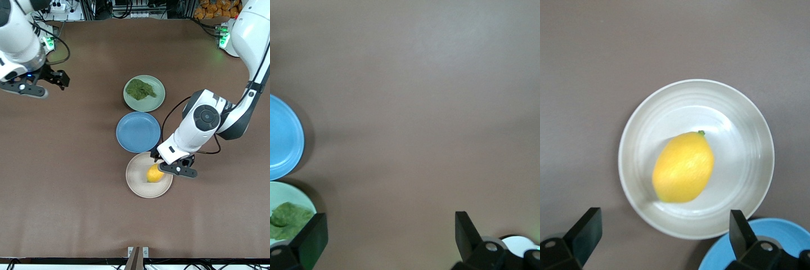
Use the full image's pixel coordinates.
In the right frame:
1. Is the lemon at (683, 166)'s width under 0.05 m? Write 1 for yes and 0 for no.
0
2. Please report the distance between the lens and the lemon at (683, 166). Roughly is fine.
22 cm
